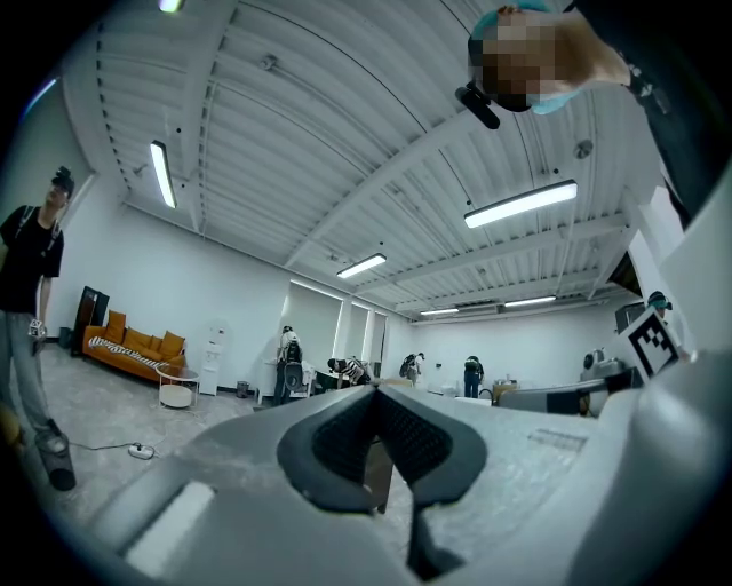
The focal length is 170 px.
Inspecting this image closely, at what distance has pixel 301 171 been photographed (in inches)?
58.13

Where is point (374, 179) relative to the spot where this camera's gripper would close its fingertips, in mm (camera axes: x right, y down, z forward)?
(41, -1136, 1292)

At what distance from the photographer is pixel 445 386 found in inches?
163.67

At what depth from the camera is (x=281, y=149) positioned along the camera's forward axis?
1.230m

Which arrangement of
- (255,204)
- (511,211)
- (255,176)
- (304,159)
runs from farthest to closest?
(255,204), (255,176), (304,159), (511,211)

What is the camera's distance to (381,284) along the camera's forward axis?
12.239ft

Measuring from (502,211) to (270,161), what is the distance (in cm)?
230.4

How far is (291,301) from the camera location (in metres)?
3.518

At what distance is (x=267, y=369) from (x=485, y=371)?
508.7cm

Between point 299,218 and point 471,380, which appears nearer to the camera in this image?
point 299,218

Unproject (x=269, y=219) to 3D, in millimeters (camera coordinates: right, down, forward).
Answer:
(-1471, -1149, 2212)

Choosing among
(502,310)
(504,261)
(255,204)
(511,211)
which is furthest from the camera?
(502,310)

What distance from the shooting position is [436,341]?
200.35 inches

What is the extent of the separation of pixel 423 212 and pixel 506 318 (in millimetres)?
3937

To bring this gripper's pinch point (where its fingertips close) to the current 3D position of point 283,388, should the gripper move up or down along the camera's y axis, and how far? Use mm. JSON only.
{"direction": "down", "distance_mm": 1449}

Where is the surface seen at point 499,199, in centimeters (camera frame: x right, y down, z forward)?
(138.7, -104.0, 143.9)

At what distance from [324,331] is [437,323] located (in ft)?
10.455

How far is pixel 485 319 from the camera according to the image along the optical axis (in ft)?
13.828

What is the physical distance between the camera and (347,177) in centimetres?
154.9

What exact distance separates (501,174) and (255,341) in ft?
13.951

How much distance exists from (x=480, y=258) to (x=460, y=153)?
5.139 ft

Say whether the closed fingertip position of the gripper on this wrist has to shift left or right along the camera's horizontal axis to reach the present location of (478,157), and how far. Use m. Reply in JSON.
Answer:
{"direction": "right", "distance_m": 0.941}

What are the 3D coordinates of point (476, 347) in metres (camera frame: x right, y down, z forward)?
(2.962, 1.396, 4.229)

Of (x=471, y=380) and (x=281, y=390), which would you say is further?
(x=471, y=380)

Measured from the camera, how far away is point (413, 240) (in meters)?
2.405

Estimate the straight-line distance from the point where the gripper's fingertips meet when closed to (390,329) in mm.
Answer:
5147

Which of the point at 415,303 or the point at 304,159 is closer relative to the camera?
the point at 304,159
